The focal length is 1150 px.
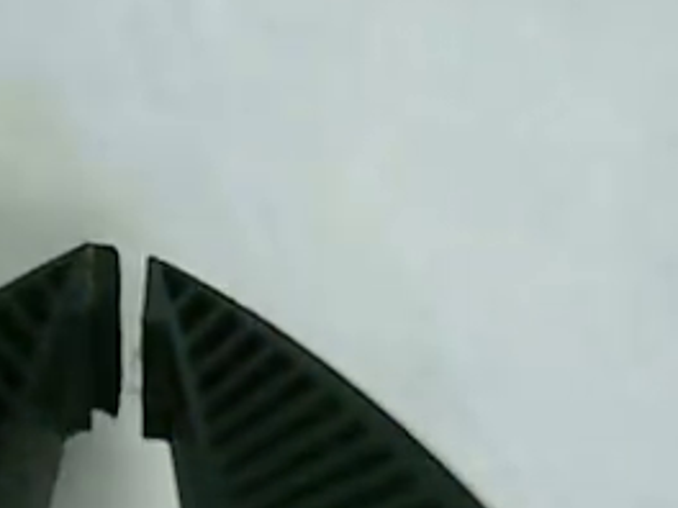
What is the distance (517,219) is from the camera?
0.457 ft

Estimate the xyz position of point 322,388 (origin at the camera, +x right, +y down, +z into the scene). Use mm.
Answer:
(-2, 12, 108)

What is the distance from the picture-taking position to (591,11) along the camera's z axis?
14.0 centimetres

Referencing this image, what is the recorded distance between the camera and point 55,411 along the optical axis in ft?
0.368

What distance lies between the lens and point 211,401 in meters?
0.106

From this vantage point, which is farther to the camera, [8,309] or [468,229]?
[468,229]

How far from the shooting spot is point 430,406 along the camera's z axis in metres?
0.138

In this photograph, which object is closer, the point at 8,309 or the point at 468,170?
the point at 8,309

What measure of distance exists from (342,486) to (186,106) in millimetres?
54

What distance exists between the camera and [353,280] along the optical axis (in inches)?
5.39

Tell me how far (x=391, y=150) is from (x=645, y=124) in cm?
3.0

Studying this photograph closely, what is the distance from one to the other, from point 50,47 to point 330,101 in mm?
34

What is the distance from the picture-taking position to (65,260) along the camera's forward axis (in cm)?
12.3

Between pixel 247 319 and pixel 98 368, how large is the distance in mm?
18

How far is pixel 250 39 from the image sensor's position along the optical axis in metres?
0.134

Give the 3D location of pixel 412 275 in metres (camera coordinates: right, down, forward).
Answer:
(0.008, 0.002, 0.138)

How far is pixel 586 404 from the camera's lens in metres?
0.141

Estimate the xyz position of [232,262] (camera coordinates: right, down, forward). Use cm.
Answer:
(-1.2, 0.1, 13.5)

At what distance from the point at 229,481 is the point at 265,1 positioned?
61 millimetres

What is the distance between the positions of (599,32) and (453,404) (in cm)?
4.7
